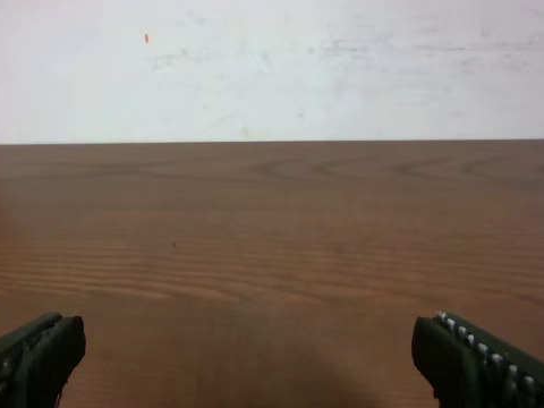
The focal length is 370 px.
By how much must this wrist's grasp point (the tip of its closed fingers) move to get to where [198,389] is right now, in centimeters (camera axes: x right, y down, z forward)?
(-4.5, 9.6, 16.0)

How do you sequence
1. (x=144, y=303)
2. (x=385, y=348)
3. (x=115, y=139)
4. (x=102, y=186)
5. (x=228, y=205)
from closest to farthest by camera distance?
(x=385, y=348) < (x=144, y=303) < (x=228, y=205) < (x=102, y=186) < (x=115, y=139)

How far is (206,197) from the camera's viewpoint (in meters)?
0.471

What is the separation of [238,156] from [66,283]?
0.312m

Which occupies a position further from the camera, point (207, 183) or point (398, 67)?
point (398, 67)

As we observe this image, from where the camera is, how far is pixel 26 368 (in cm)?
6.8

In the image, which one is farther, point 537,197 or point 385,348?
point 537,197

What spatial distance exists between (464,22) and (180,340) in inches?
21.45

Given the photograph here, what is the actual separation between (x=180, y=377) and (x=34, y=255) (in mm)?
229

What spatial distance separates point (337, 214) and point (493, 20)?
0.358 m

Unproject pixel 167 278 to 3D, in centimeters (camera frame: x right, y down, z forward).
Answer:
(-10.1, 7.1, 34.7)

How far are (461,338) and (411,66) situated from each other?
551mm

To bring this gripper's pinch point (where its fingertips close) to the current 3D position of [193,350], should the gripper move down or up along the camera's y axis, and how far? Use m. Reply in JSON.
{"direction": "down", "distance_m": 0.080}

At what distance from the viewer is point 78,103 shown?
0.587 m

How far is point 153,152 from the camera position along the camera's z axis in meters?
0.590

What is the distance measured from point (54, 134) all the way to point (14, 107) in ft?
0.247

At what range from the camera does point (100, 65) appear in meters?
0.555

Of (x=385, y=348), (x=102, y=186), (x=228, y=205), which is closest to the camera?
(x=385, y=348)

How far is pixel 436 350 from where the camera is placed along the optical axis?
3.37 inches

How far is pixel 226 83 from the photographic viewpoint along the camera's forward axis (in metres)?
0.567

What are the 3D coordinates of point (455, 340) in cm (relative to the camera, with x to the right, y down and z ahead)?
(3.9, 2.9, 8.0)

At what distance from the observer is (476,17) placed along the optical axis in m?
0.517

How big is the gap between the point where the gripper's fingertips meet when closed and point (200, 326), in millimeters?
222

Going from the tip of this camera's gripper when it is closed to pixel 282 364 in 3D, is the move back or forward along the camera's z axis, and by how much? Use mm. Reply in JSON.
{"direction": "forward", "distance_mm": 177}

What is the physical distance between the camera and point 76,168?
0.546 meters

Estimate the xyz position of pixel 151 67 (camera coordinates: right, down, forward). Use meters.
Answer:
(-0.186, -0.210, 0.556)
